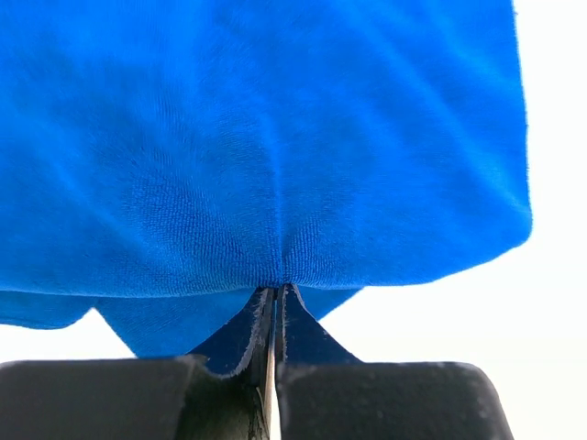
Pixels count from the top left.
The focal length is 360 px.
Please report the distance between the lens and the blue towel near (276, 137).
Answer:
15.0 cm
I want the one farther from the camera, the spot at (251, 332) or the spot at (422, 156).
Answer:
The spot at (422, 156)
Checking: how far is the spot at (116, 189) from my camera right now?
Answer:
14.5 cm
The spot at (488, 202) and the blue towel near (276, 137): distance?
Answer:
9.9 cm
Tell me how far into the scene the spot at (236, 285) sits, measured from the camera.
Answer:
14.4 cm
Let me check the distance from the spot at (159, 288) to the spot at (251, 332).
Answer:
7.1 cm
